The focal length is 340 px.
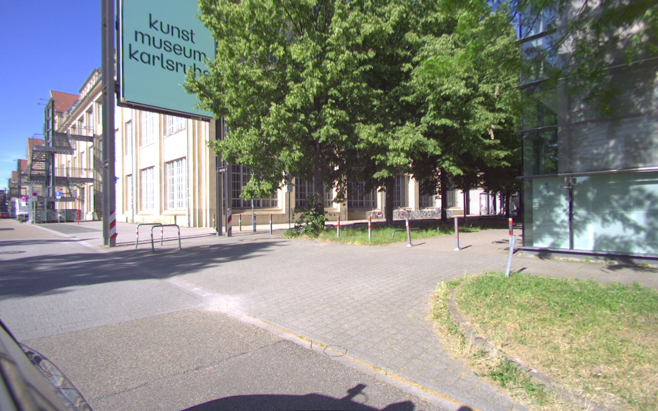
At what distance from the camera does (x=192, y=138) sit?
70.7ft

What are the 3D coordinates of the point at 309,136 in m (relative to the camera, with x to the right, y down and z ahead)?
(-0.53, -2.54, 13.05)

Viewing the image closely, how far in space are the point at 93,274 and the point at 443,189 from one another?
19.4m

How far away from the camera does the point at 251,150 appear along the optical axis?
11233mm

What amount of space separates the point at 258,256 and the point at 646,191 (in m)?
9.20

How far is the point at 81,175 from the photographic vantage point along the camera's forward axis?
171ft

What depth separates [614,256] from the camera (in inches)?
276

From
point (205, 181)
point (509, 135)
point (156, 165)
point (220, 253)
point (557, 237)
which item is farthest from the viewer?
point (156, 165)

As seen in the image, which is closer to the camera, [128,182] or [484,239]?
[484,239]

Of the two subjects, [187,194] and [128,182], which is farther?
[128,182]

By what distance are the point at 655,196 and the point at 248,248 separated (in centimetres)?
1065

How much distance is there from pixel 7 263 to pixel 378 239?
37.2 feet

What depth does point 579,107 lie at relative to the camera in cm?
734

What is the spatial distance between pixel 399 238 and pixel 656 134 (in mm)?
8243

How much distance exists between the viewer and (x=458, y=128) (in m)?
15.1

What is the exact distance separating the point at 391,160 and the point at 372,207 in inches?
883

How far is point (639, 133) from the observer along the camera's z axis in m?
6.68

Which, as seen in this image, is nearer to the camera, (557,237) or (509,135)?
(557,237)

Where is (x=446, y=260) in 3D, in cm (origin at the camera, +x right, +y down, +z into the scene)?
(292, 130, 818)

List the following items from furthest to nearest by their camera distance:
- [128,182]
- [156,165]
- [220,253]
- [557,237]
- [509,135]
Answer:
[128,182], [156,165], [509,135], [220,253], [557,237]

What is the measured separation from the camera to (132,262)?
32.3 feet

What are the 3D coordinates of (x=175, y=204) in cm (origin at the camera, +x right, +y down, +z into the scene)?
(-1079, 2, 2485)

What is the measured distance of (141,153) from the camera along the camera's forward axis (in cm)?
3014
